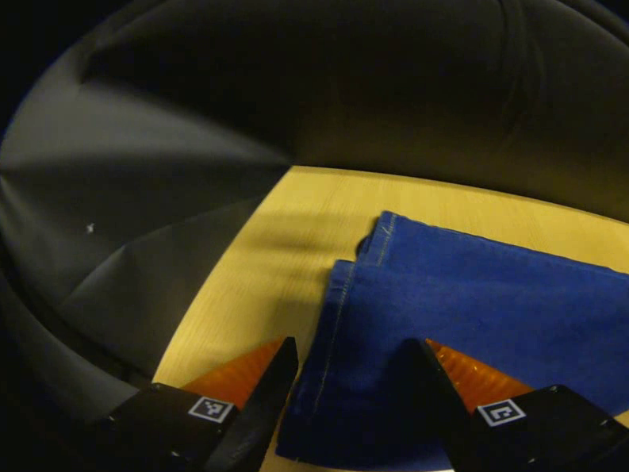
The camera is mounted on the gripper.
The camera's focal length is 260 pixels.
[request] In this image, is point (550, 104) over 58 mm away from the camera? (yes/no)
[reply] Yes
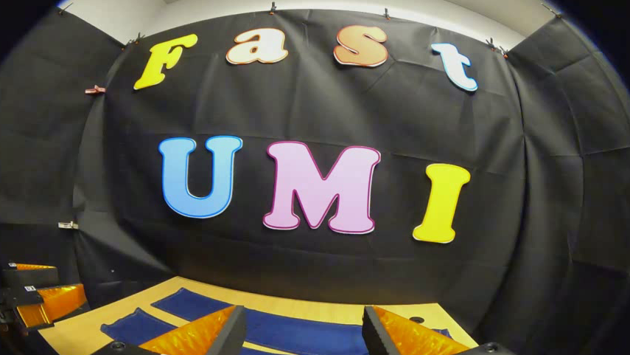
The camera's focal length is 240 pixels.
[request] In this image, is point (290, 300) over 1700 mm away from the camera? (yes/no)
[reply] No
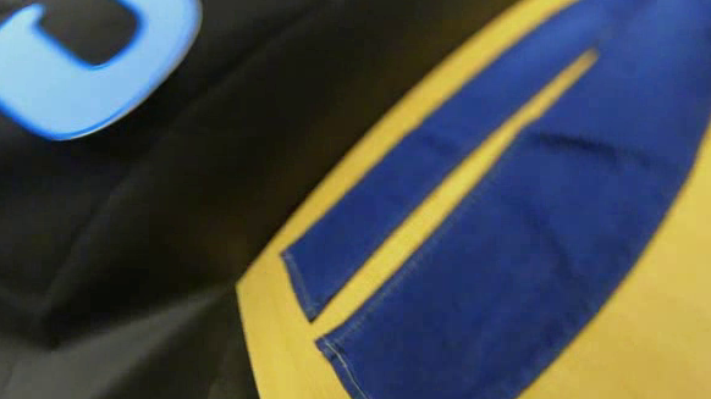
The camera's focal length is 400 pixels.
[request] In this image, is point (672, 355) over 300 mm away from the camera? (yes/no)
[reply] No
